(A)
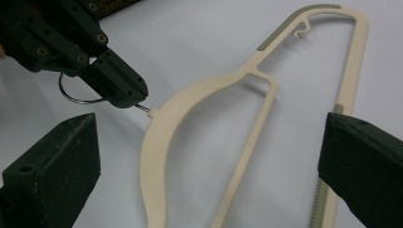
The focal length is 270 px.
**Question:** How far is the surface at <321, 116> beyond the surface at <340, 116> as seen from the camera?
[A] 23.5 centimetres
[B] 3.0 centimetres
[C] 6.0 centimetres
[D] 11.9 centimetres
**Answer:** [D]

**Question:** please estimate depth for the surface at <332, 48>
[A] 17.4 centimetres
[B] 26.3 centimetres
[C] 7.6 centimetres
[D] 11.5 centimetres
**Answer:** [B]

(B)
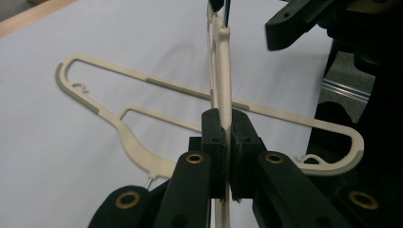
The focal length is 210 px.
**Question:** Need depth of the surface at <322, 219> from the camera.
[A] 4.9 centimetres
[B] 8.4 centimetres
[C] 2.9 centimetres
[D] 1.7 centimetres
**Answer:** [A]

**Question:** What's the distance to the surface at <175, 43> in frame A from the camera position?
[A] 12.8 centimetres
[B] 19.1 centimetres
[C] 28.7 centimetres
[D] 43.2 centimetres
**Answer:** [C]

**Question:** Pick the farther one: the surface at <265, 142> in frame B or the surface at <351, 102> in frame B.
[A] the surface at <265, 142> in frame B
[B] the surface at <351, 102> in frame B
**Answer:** [B]

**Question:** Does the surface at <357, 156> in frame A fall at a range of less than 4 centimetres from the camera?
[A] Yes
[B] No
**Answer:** [B]

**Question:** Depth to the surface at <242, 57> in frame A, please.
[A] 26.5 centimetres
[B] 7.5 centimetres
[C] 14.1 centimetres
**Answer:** [A]

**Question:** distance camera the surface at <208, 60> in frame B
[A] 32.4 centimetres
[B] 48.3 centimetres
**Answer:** [A]

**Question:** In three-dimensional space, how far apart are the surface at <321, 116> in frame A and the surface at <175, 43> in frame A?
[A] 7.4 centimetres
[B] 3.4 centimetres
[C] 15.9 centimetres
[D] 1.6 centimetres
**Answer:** [C]

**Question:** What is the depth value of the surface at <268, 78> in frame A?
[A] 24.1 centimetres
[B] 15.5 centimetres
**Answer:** [A]

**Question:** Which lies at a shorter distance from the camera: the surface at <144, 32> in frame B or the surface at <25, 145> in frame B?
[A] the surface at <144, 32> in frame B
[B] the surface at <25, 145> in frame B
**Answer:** [B]

